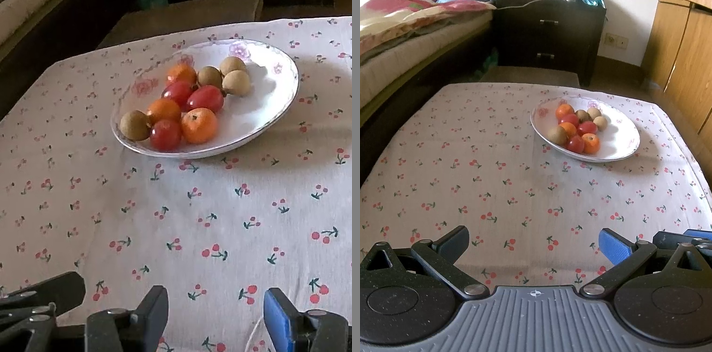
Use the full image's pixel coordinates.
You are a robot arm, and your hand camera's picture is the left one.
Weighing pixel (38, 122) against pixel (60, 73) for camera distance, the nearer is pixel (38, 122).
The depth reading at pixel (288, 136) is 0.30 m.
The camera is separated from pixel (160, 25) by 0.57 m.
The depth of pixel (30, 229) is 0.33 m.
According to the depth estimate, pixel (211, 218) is 0.27 m from the camera.
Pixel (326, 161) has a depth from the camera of 0.27 m.
